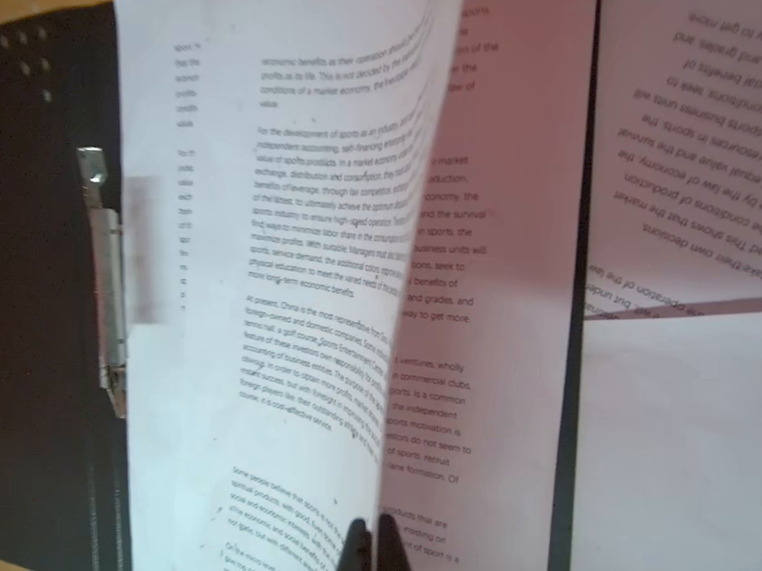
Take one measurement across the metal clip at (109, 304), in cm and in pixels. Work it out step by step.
True size ≈ 13.4 cm
Edges: (94, 147), (120, 417)
Size in pixels = sqrt((120 - 94)^2 + (417 - 147)^2) = 271 px
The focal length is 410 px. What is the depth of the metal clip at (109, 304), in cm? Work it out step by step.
Depth = focal length * true size / size in pixels = 410 * 13.4 / 271 = 20.3 cm
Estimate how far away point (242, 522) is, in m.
0.212
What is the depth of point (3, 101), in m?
0.235
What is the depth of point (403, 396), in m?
0.180
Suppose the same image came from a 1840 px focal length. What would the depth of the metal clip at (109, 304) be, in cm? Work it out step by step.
Depth = focal length * true size / size in pixels = 1840 * 13.4 / 271 = 91.0 cm
